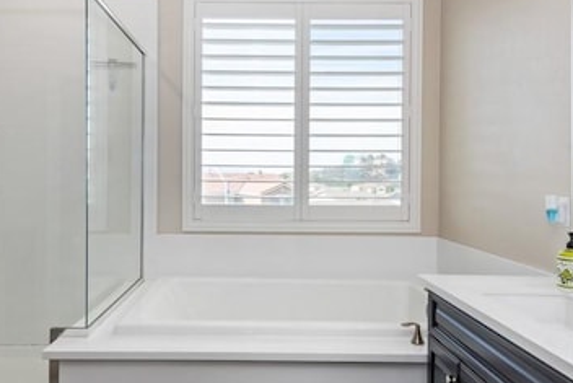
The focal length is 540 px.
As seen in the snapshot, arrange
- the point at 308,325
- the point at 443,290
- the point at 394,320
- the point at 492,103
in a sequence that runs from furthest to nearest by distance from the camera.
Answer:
the point at 394,320 → the point at 492,103 → the point at 308,325 → the point at 443,290

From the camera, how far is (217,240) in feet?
10.8

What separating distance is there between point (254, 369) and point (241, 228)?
4.28 ft

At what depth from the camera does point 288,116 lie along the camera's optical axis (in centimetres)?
331

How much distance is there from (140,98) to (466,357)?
2310 mm

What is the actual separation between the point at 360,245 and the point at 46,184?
73.5 inches

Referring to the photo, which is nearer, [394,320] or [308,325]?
[308,325]

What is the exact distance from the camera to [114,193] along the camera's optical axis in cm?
277

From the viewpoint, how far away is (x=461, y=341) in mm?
1794

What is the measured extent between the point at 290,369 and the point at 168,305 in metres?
1.12

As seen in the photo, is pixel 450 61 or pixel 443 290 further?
pixel 450 61

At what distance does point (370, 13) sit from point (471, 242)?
4.89ft

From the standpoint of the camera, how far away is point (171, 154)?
3.29m

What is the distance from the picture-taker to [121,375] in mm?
2077

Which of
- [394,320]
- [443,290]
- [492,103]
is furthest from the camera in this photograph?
[394,320]

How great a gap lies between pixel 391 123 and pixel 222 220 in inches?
47.4

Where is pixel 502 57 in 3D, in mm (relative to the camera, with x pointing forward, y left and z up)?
(2608, -1007, 628)

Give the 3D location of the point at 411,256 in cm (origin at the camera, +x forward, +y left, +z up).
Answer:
(341, -76, -40)

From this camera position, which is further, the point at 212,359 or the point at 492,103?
the point at 492,103

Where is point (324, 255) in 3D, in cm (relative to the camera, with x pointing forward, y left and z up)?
(336, -23, -39)

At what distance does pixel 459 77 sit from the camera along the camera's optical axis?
310cm

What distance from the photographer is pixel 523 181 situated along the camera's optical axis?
7.95 ft

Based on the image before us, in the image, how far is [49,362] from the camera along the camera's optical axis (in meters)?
2.46
